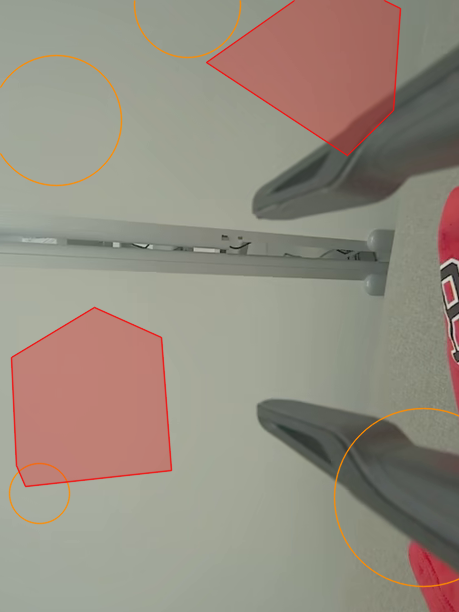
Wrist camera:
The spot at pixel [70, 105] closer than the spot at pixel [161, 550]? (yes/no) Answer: Yes
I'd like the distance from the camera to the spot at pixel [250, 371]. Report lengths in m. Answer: Approximately 0.778 metres
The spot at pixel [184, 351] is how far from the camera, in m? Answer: Approximately 0.745 metres
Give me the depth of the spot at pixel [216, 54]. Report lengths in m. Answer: Approximately 0.654 metres
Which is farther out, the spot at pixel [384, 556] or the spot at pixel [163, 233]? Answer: The spot at pixel [163, 233]
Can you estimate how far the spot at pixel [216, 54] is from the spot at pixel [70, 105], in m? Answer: Approximately 0.222 metres
